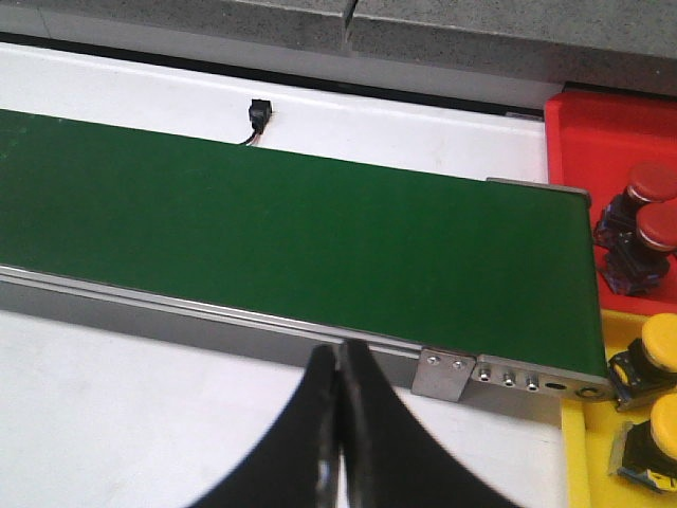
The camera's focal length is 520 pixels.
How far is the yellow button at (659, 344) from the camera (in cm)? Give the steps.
Actual span ~ 3.1 cm
Endpoints: (659, 314), (659, 364)
Span in pixels = 364 - 314 = 50 px
Distance from the camera = focal length * actual span / span in pixels = 520 * 3.1 / 50 = 32.2 cm
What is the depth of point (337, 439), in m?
0.089
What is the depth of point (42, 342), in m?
0.394
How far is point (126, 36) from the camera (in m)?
0.592
